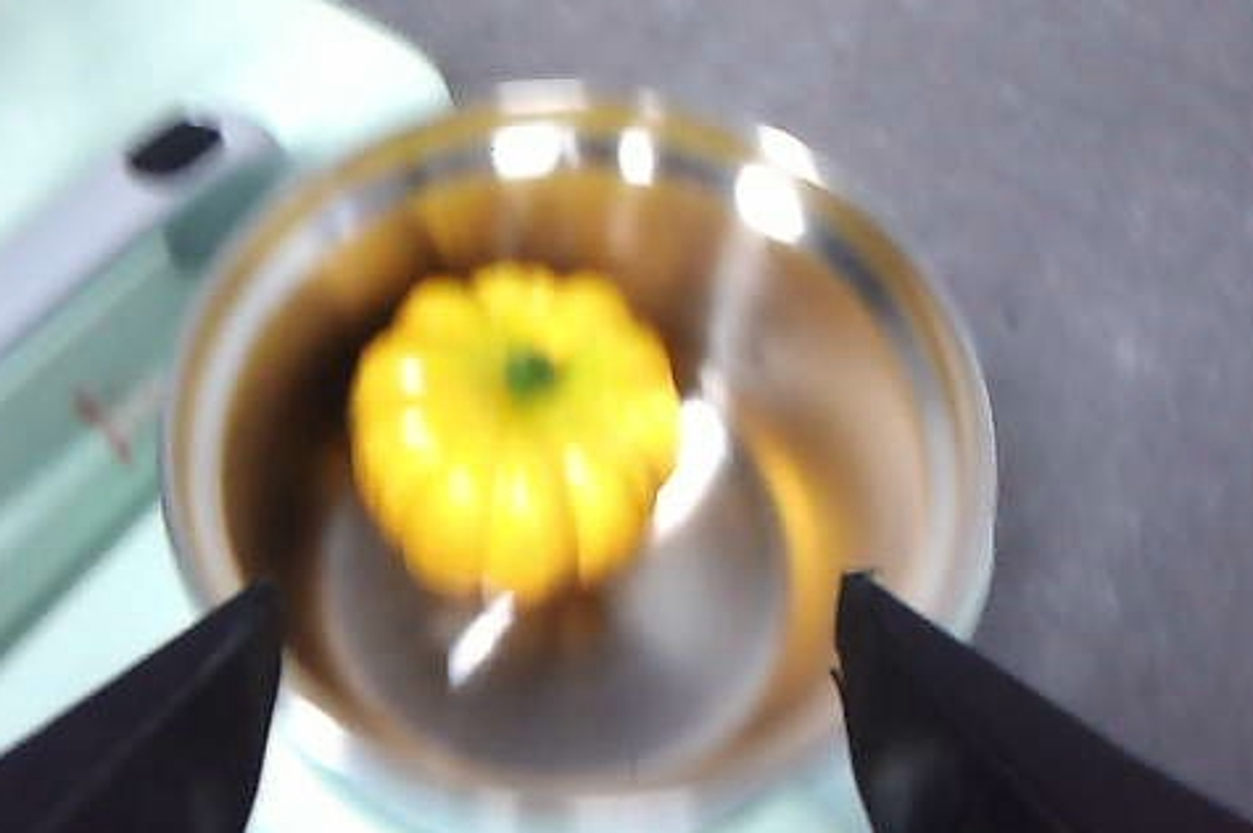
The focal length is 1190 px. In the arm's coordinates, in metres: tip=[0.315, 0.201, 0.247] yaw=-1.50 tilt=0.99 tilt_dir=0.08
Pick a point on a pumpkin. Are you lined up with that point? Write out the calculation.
Pumpkin: at (513, 396)
Spot straight below the gripper: (558, 817)
Error right in the image ≈ -0.010 m
Error up in the image ≈ 0.094 m
Image right, in the arm's axes = (cos(yaw), sin(yaw)) = (cos(-1.50), sin(-1.50)) = (0.071, -0.997)
Image up, in the arm's axes = (-sin(yaw), cos(yaw)) = (0.997, 0.071)
Move = error right × image right + error up × image up = -0.010 × (0.071, -0.997) + 0.094 × (0.997, 0.071) = (0.093, 0.017) m
New position = tip + move = (0.315, 0.201) + (0.093, 0.017) = (0.408, 0.218) m
Length of the move = √(0.093² + 0.017²) = 0.095 m
Lined up (within 0.02 m)? 0.095 ≥ 0.02, so no
